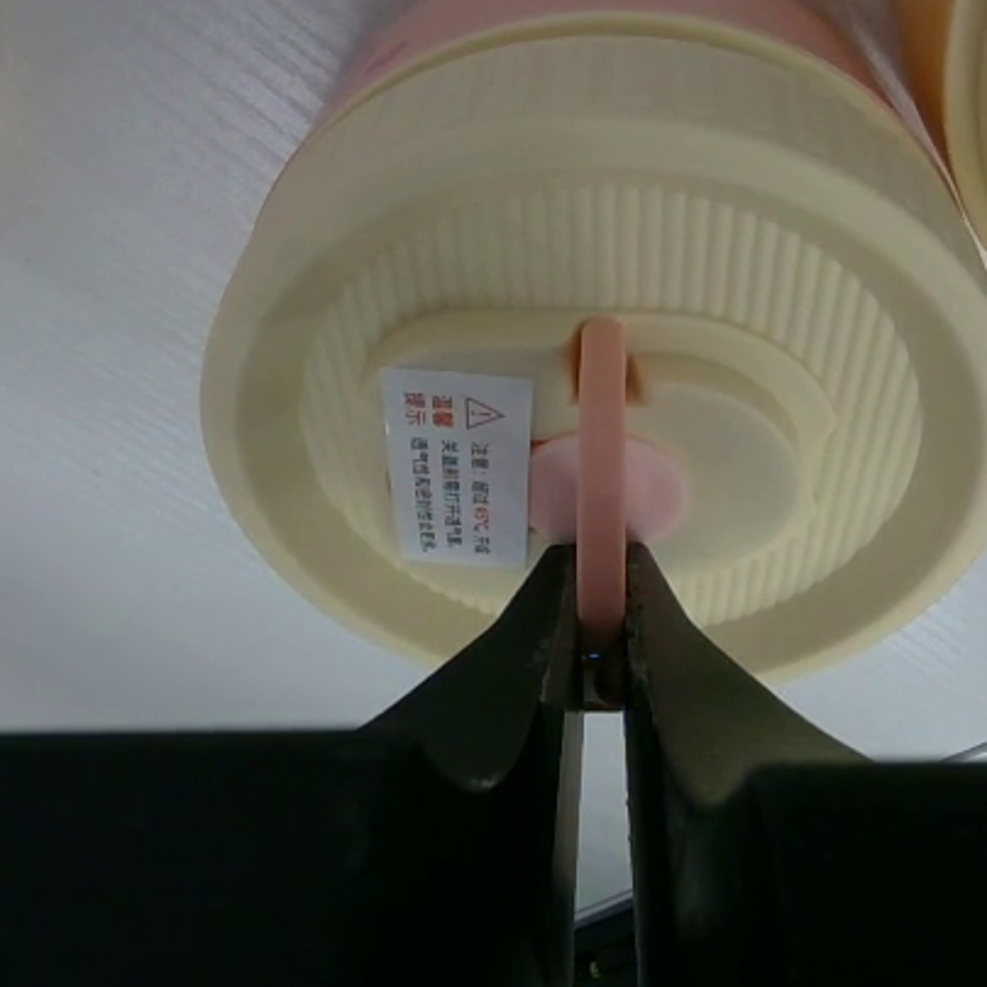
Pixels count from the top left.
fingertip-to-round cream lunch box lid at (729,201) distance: 6.3cm.
